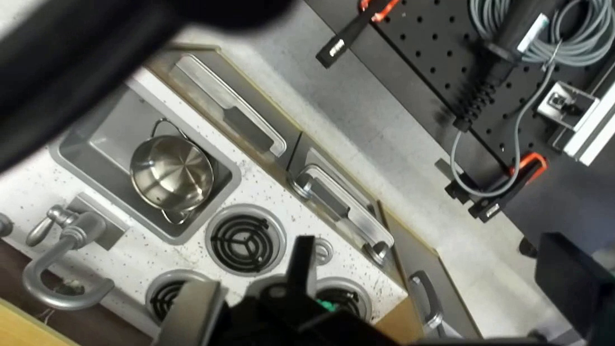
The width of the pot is 129 millimetres.
